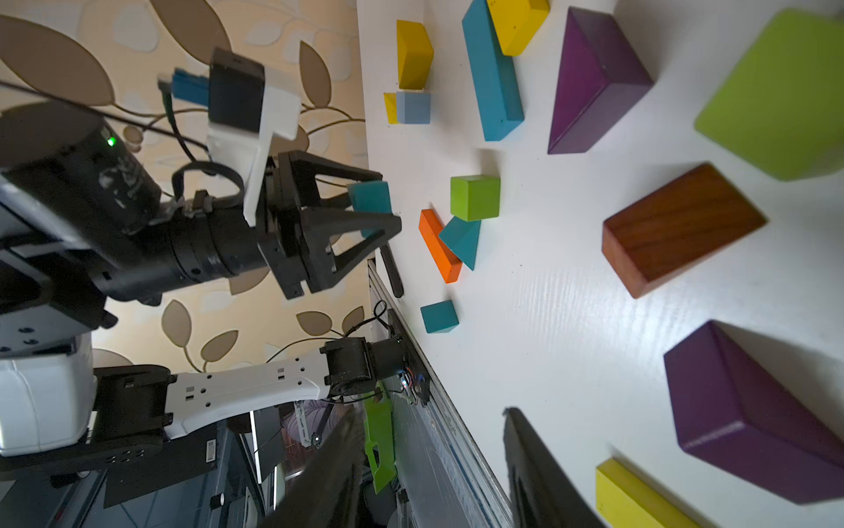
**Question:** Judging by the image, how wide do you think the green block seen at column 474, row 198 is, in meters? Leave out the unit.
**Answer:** 0.038

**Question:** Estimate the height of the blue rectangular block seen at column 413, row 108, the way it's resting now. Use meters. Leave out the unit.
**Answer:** 0.026

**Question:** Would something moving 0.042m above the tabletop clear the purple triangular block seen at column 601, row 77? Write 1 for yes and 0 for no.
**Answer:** 1

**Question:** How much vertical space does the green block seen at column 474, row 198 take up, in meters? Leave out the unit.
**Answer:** 0.028

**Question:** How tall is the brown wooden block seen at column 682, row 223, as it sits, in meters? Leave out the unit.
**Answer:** 0.031

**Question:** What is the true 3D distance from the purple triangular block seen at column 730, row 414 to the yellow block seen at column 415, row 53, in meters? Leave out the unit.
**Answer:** 0.324

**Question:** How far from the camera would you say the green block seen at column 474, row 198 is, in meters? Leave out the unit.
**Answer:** 0.224

